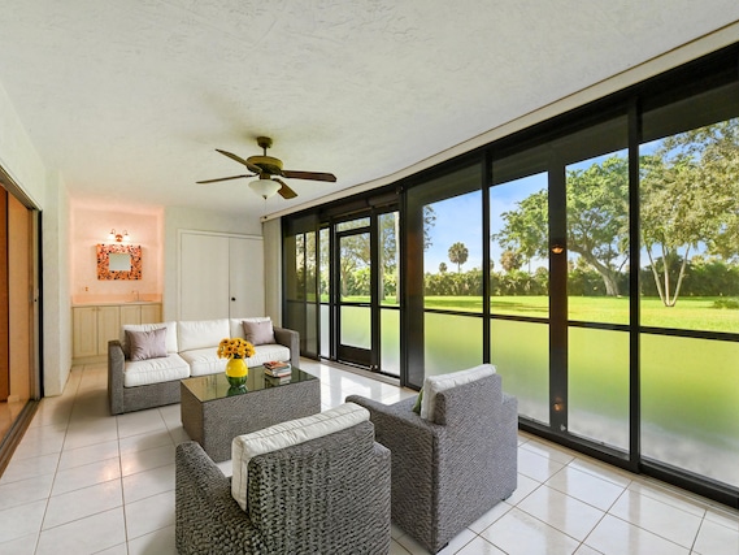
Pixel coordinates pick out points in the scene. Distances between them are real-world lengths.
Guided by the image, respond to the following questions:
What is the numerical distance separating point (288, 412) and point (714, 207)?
3.38 metres

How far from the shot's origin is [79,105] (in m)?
2.71

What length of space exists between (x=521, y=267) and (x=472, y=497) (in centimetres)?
198

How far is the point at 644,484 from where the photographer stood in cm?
233

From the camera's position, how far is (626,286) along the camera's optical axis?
2540 millimetres

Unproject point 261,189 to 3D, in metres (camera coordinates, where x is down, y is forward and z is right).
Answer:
(-0.77, 3.14, -0.93)

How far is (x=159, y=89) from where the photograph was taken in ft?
8.12

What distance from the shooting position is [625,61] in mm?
2198

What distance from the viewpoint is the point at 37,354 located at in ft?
13.1

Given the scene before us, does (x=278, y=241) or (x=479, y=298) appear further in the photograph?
(x=278, y=241)

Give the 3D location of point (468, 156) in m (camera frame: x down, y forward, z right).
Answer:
(-1.21, 3.60, 1.00)

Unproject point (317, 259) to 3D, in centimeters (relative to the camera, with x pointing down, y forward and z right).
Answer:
(-30, 600, -86)

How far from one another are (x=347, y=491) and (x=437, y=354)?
9.30ft

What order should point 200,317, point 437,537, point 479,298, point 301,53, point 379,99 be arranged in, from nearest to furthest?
point 437,537, point 301,53, point 379,99, point 479,298, point 200,317

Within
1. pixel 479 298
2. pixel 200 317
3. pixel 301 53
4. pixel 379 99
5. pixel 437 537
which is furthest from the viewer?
pixel 200 317

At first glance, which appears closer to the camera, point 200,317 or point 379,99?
point 379,99

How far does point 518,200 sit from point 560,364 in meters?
1.44

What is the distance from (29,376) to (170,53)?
3.92 m

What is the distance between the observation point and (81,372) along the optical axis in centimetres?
527

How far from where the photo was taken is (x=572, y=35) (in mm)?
1968

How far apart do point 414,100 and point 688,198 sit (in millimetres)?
1930

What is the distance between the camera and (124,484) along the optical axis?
237cm

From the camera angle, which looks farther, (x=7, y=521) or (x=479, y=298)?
(x=479, y=298)
